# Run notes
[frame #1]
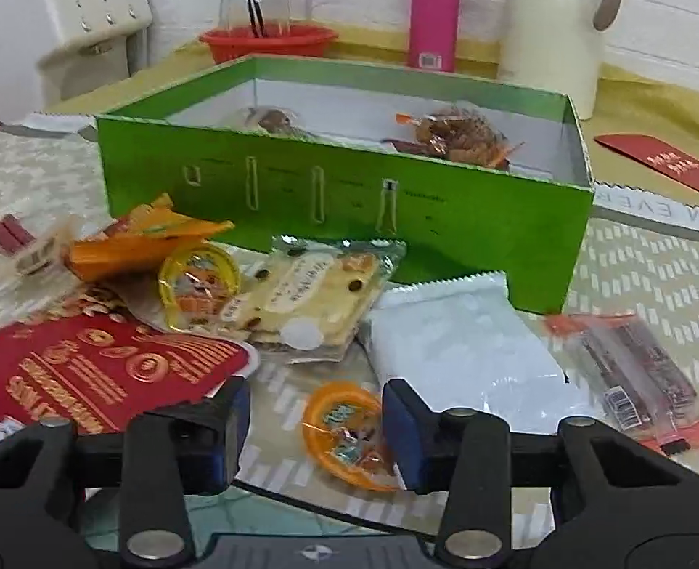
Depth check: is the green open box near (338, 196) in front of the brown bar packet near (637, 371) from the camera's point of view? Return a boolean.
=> False
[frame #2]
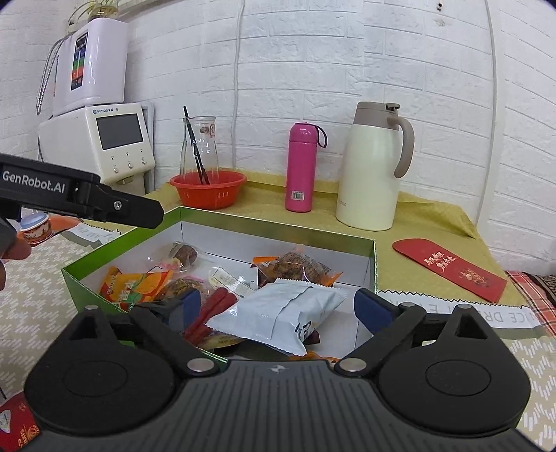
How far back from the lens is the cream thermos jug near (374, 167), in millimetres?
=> Approximately 468mm.
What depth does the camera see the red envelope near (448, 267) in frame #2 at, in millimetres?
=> Approximately 360mm.
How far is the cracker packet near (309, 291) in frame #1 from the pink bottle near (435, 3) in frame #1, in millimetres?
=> Approximately 530mm.
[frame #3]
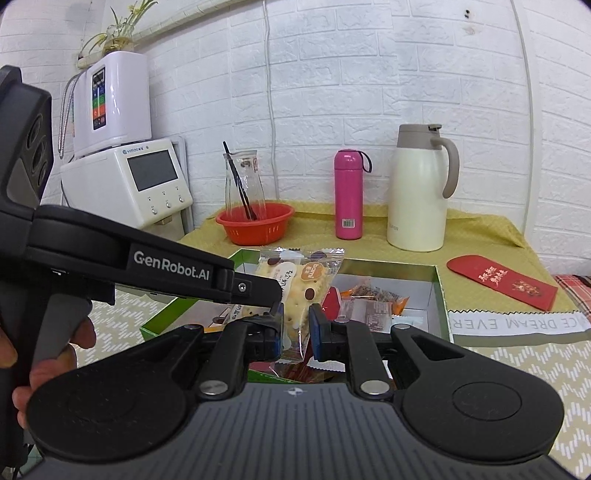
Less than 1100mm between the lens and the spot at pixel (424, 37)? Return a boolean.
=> True
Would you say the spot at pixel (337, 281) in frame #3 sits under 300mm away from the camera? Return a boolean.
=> False
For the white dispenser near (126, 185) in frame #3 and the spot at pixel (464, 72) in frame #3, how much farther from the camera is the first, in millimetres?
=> Approximately 123mm.
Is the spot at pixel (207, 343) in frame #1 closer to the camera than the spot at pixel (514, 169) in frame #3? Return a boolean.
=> True
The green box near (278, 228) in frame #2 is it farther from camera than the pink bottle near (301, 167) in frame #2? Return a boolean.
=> False
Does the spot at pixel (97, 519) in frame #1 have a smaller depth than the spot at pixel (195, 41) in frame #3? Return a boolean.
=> True
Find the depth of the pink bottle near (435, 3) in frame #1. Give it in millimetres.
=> Approximately 611mm.
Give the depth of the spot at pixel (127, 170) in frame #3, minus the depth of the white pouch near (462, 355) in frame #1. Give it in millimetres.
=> 395mm.
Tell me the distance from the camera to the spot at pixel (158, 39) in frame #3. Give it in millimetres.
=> Approximately 657mm.
